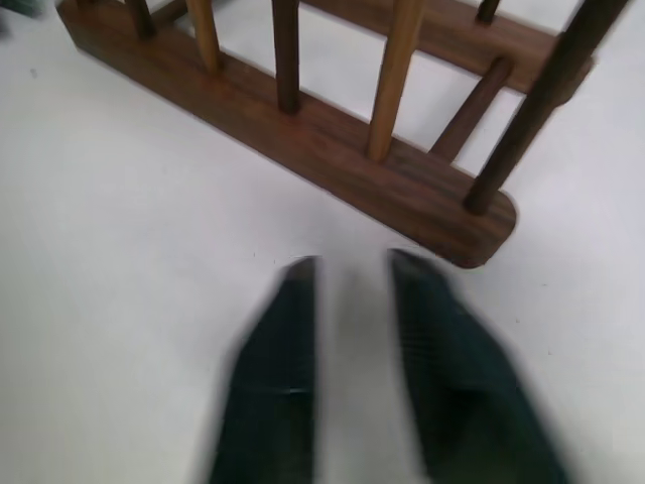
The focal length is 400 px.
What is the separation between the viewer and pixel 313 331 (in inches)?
2.89

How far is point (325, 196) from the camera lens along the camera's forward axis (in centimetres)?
15.6

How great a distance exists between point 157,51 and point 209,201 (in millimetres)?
70

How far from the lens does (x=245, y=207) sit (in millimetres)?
153

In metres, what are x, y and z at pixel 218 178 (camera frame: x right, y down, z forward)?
(-0.040, -0.025, 0.160)

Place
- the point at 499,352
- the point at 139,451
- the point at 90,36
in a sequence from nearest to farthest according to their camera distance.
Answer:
the point at 499,352 < the point at 139,451 < the point at 90,36

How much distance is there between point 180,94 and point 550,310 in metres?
0.165

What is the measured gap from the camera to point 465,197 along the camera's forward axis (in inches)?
4.91

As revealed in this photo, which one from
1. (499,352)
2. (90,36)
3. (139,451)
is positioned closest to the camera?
(499,352)

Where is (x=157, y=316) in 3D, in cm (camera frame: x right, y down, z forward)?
(-5.3, 2.4, 13.1)

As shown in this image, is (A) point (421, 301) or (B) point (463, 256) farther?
(B) point (463, 256)

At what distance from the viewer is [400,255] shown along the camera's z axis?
0.329ft

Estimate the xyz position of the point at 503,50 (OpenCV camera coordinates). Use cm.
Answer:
(8.4, -8.7, 17.8)

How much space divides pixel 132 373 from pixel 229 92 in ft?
0.350

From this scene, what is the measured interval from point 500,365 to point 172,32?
180 millimetres

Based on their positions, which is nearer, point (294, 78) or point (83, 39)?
point (294, 78)

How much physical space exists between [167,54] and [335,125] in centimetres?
8.3

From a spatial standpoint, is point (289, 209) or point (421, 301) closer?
point (421, 301)

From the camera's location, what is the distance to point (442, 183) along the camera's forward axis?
0.127 m

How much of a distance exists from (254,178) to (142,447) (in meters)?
0.100

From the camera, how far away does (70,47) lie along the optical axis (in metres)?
0.198

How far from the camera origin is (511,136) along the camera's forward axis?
9.7 cm

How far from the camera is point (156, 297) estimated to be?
134 millimetres
